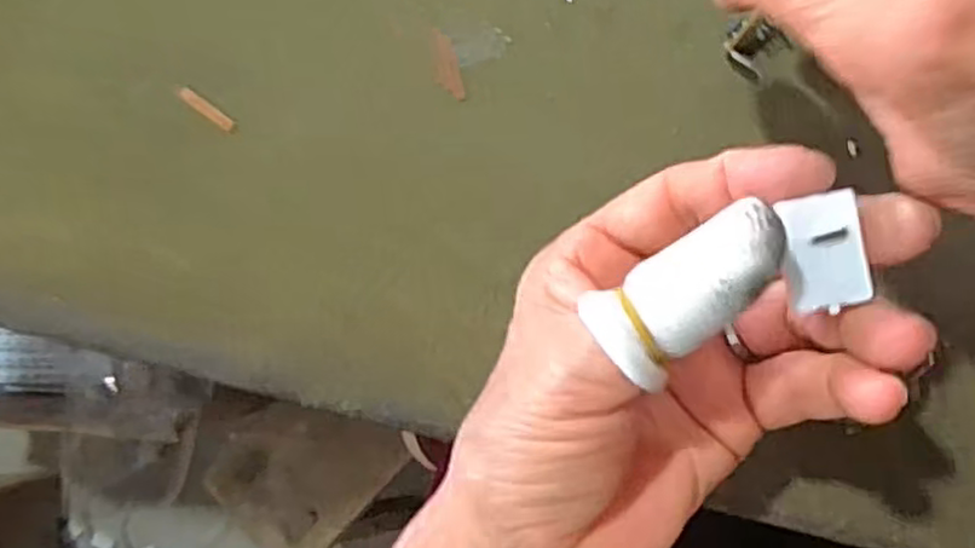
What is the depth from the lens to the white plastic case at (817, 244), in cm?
19.8
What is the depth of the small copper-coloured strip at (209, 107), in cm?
28.2
